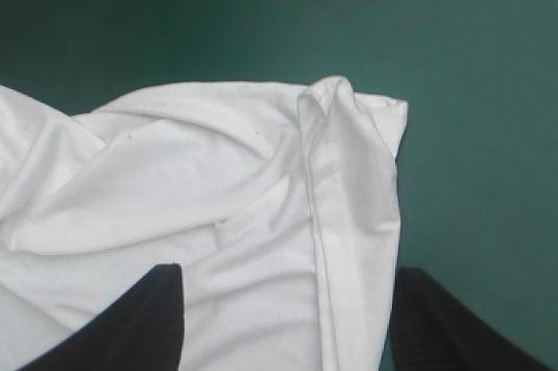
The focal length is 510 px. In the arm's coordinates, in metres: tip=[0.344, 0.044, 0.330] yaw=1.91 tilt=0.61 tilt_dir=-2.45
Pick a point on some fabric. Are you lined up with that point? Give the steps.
Fabric: pixel (258, 186)
Spot straight below the gripper: (363, 284)
Offset right in the picture ≈ -0.078 m
Offset up in the picture ≈ 0.071 m
Picture right, in the arm's axes = (cos(yaw), sin(yaw)) = (cos(1.91), sin(1.91)) = (-0.333, 0.943)
Picture up, in the arm's axes = (-sin(yaw), cos(yaw)) = (-0.943, -0.333)
Move = offset right · picture right + offset up · picture up = -0.078 · (-0.333, 0.943) + 0.071 · (-0.943, -0.333) = (-0.041, -0.097) m
Goal = tip + move = (0.344, 0.044) + (-0.041, -0.097) = (0.303, -0.053) m
Length of the move = √((-0.041)² + (-0.097)²) = 0.105 m
Lined up (within 0.02 m)? 0.105 ≥ 0.02, so no
